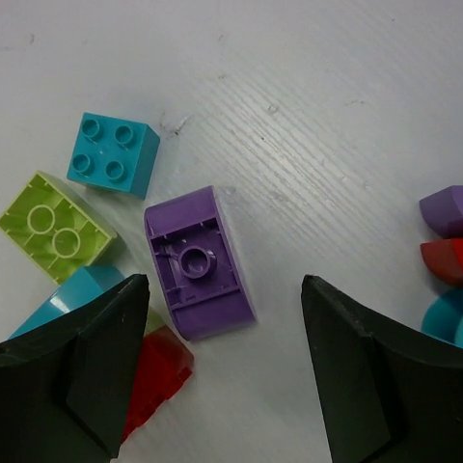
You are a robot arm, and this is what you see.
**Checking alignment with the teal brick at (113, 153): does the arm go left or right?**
left

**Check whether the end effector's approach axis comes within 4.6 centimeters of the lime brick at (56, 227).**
No.

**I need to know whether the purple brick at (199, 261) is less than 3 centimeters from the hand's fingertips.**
Yes.

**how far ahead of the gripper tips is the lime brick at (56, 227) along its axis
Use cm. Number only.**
3

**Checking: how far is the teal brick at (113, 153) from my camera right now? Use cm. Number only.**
17

